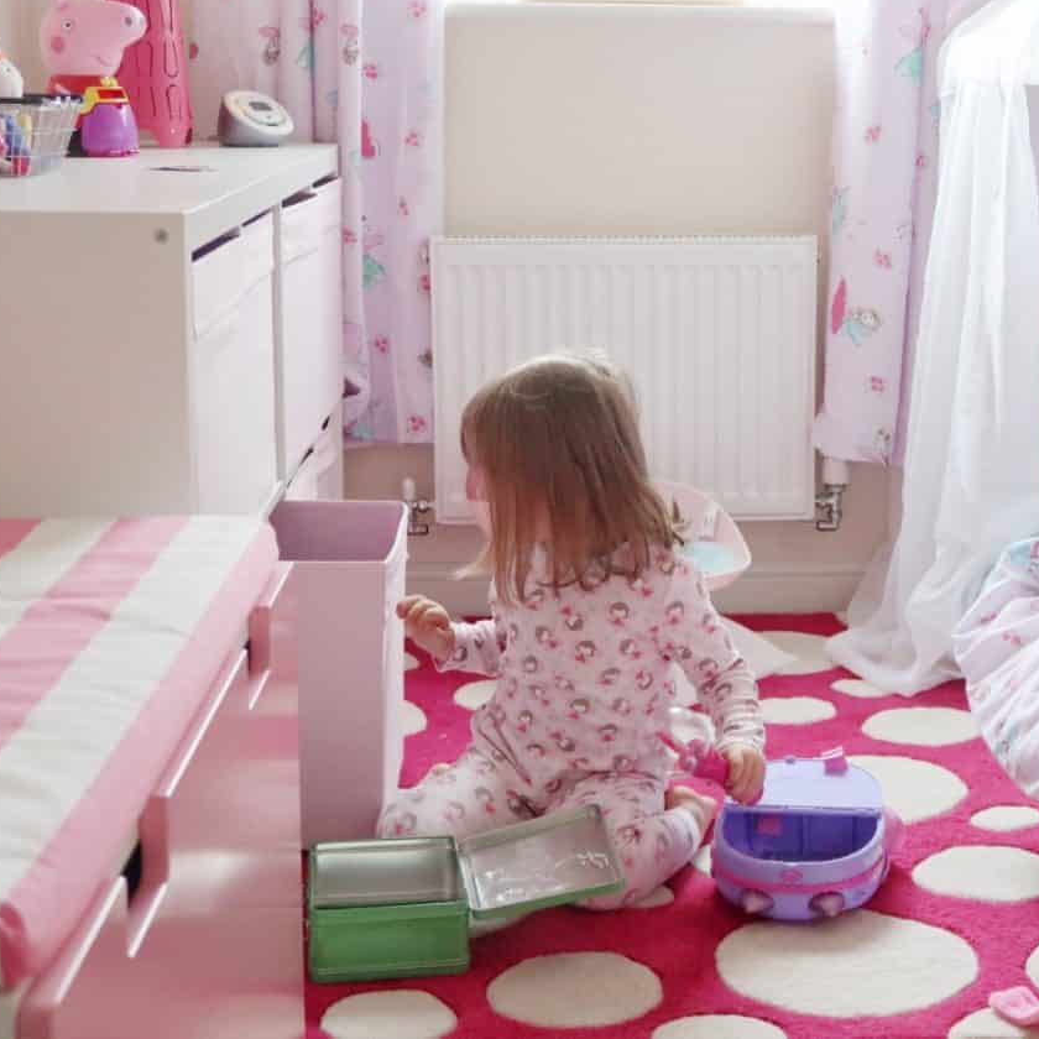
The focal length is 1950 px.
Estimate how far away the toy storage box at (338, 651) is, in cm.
219.5
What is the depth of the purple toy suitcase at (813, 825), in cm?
219.7
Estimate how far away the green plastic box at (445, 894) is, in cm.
198.9
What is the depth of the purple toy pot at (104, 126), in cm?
246.9
